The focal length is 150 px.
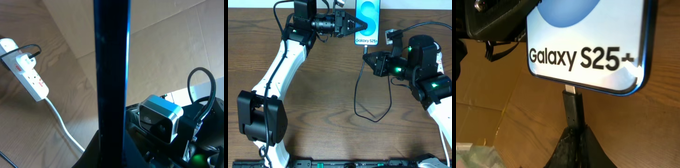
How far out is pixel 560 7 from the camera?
0.233 ft

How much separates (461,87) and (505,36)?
2.702 ft

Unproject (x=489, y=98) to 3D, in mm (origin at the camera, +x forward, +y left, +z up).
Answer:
(854, 437, -84)

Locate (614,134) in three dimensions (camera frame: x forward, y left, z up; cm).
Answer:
(37.4, -11.6, -12.7)

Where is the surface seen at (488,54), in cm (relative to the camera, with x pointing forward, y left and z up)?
(16.9, 8.7, 3.2)

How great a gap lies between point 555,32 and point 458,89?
2.876ft

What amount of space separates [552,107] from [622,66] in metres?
0.55

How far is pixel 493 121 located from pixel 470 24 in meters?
0.91

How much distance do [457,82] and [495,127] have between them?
31.9 centimetres

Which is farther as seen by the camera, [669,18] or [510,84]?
[510,84]

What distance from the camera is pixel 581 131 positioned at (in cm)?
8.4

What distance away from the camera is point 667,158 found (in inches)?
11.13

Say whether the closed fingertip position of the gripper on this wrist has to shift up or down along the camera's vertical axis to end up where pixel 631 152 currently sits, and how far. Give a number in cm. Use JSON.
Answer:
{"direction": "down", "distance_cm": 11.9}

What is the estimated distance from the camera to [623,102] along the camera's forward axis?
0.38 metres

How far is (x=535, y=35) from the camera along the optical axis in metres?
0.09

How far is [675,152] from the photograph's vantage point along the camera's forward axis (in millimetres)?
277

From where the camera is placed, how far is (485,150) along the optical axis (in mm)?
890

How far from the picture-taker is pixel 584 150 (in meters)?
0.07

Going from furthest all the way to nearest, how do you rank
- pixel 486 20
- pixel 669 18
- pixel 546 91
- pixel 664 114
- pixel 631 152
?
pixel 546 91 > pixel 669 18 > pixel 631 152 > pixel 664 114 > pixel 486 20

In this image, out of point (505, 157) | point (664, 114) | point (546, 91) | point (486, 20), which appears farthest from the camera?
point (505, 157)

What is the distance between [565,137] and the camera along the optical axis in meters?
0.08

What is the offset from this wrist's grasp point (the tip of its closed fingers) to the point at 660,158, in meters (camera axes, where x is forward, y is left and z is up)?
(0.195, -0.181, -0.112)

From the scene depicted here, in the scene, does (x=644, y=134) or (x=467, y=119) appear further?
(x=467, y=119)

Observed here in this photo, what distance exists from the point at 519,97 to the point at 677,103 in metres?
0.70

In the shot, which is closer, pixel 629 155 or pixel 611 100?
pixel 629 155

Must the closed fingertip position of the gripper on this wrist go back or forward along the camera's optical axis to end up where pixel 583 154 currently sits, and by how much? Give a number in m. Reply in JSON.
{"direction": "back", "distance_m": 0.032}

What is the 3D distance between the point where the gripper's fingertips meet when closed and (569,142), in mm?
23
